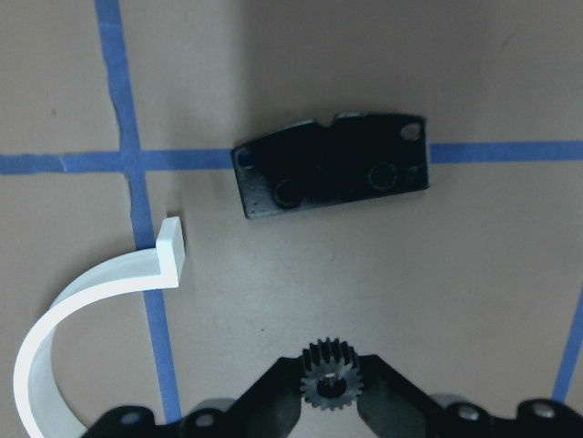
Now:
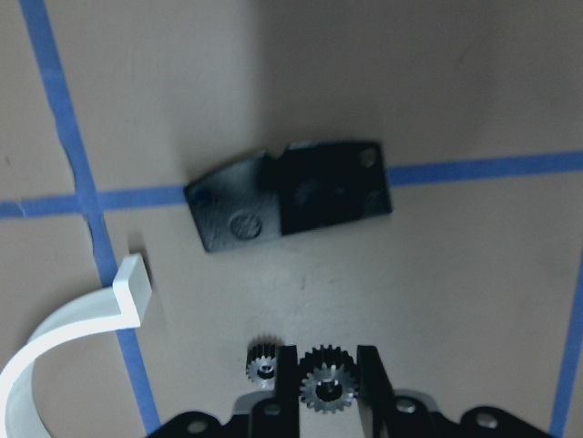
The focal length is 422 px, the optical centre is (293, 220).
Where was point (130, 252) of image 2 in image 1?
[168, 214]
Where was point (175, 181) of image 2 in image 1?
[221, 144]
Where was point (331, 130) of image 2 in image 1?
[376, 104]
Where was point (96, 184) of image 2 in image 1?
[141, 143]
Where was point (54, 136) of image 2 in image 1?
[104, 91]
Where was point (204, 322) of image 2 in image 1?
[233, 290]
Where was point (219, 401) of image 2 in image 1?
[240, 370]
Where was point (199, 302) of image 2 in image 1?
[230, 269]
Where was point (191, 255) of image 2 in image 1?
[228, 221]
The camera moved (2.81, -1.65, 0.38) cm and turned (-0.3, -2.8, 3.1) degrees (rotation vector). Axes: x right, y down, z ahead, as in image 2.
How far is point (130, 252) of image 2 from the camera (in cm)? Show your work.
Same point in image 1: (168, 214)
Lens distortion: small
Without the rotation = (168, 214) rotated by (0.3, 2.8, -3.1) degrees = (190, 218)
Parallax in x = 190 - 130 = 60 px
Pixels from centre = 190 - 293 = -103 px
Depth = (focal length * move right - pixels from centre * move ahead) / parallax = (422 * 2.81 - (-103) * 0.38) / 60 = (1185.82 - (-39.14)) / 60 = 1224.96 / 60 = 20.4 cm
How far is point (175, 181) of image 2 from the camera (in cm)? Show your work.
Same point in image 1: (221, 144)
Lens distortion: small
Without the rotation = (221, 144) rotated by (0.3, 2.8, -3.1) degrees = (238, 146)
Parallax in x = 238 - 175 = 63 px
Pixels from centre = 238 - 293 = -55 px
Depth = (focal length * move right - pixels from centre * move ahead) / parallax = (422 * 2.81 - (-55) * 0.38) / 63 = (1185.82 - (-20.9)) / 63 = 1206.72 / 63 = 19.2 cm
